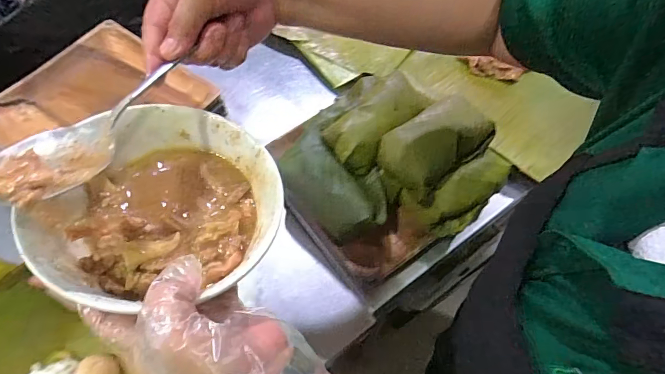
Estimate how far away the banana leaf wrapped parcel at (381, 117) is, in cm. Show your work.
Opposite edges: (407, 79), (335, 157)
Physical size: about 14.0 cm
Apparent size = sqrt((407 - 335)^2 + (157 - 79)^2) = 106 px
Focal length: about 400 px
Depth = focal length * physical size / apparent size = 400 * 14.0 / 106 = 52.8 cm
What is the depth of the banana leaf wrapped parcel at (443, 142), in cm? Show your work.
Opposite edges: (390, 183), (470, 103)
Physical size: about 14.4 cm
Apparent size = sqrt((470 - 390)^2 + (183 - 103)^2) = 113 px
Depth = focal length * physical size / apparent size = 400 * 14.4 / 113 = 51.0 cm
